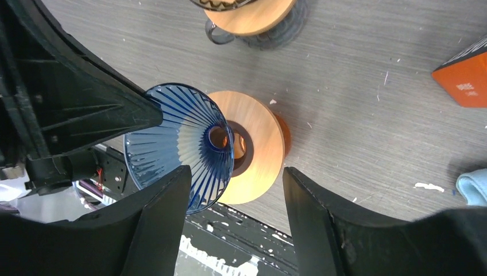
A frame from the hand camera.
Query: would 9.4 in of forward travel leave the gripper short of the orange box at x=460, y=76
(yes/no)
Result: no
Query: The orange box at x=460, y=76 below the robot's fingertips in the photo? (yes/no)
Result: No.
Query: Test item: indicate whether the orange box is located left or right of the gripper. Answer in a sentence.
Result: To line up with the orange box, the gripper must shift right.
